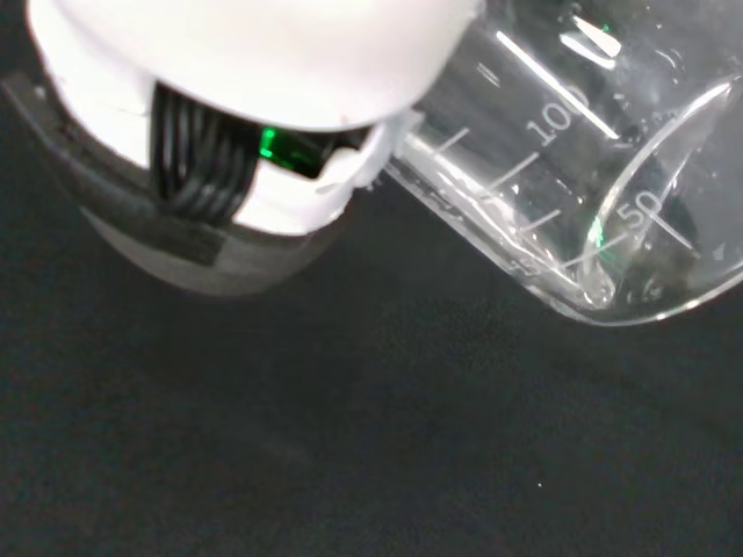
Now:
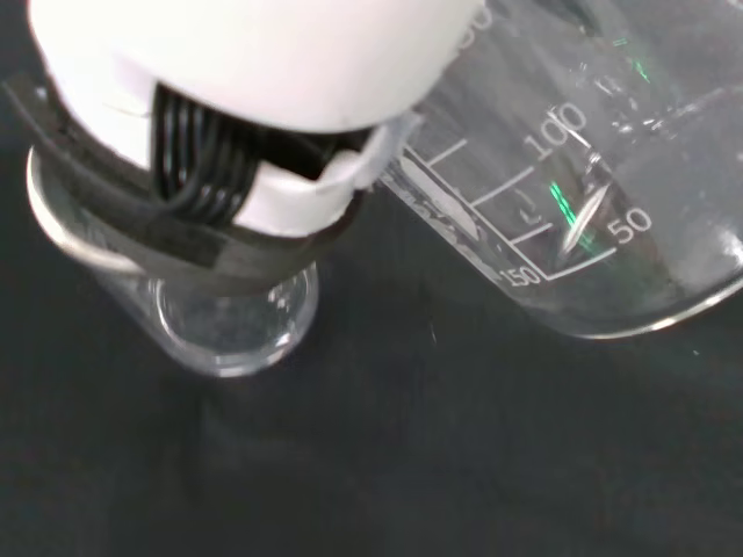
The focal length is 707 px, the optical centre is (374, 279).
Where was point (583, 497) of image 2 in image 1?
[560, 332]
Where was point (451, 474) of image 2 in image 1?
[437, 309]
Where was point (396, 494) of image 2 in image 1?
[383, 329]
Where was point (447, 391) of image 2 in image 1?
[435, 228]
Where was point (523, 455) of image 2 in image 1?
[506, 293]
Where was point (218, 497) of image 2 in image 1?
[196, 329]
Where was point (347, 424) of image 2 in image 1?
[332, 257]
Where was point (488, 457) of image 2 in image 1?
[473, 294]
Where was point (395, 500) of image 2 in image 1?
[382, 334]
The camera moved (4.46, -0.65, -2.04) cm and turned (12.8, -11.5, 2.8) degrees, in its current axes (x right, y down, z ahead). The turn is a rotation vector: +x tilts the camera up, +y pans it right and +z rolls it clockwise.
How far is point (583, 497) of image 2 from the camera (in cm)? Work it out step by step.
Same point in image 1: (560, 332)
Lens distortion: small
Corrected for the turn = (560, 332) rotated by (-12.8, 11.5, -2.8) degrees = (742, 494)
Disparity in x = 742 - 583 = 159 px
Pixels from centre = 742 - 374 = 368 px
Depth = (focal length × move right - pixels from centre × move ahead) / disparity = (707 × 4.46 - 368 × (-2.04)) / 159 = (3153.22 - (-750.72)) / 159 = 3903.94 / 159 = 24.6 cm
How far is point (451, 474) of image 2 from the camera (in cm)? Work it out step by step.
Same point in image 1: (437, 309)
Lens distortion: small
Corrected for the turn = (437, 309) rotated by (-12.8, 11.5, -2.8) degrees = (596, 469)
Disparity in x = 596 - 451 = 145 px
Pixels from centre = 596 - 374 = 222 px
Depth = (focal length × move right - pixels from centre × move ahead) / disparity = (707 × 4.46 - 222 × (-2.04)) / 145 = (3153.22 - (-452.88)) / 145 = 3606.1 / 145 = 24.9 cm
